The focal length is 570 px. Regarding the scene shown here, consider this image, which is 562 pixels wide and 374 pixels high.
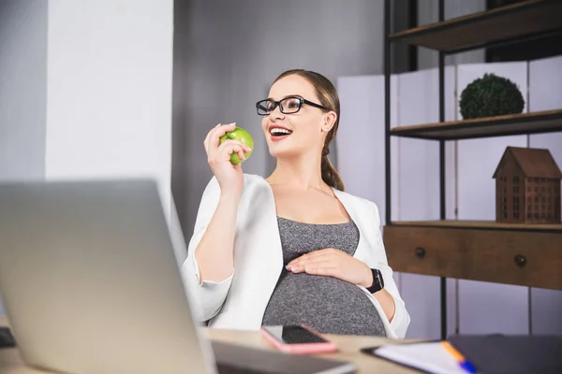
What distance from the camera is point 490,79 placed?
2201mm

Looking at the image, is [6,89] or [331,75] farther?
[331,75]

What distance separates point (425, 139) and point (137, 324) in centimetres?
237

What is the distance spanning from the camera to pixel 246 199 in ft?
4.43

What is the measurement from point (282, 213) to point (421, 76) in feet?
5.41

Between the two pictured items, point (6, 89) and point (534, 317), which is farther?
point (534, 317)

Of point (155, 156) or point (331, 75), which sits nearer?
point (155, 156)

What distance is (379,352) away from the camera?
681 millimetres

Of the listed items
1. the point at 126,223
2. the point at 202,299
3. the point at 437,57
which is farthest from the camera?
the point at 437,57

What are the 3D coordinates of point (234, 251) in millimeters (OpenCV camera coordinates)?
(-106, 149, 1309)

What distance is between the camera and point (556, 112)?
1.90 metres

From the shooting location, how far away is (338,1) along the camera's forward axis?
276cm

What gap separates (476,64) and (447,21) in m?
0.44

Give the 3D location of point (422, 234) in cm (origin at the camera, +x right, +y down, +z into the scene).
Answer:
(56, 19, 225)

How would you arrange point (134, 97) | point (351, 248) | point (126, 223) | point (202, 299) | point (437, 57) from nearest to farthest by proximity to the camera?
point (126, 223) → point (202, 299) → point (351, 248) → point (134, 97) → point (437, 57)

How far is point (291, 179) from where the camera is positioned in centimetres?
152

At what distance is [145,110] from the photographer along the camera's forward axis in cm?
194

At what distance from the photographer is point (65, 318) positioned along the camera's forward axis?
0.53 m

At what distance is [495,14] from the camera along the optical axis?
214cm

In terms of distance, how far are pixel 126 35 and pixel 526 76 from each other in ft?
5.69

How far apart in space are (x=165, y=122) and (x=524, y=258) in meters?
1.32

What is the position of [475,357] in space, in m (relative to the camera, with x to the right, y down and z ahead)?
(0.21, 0.18, 0.62)

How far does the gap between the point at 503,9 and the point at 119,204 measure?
203 cm
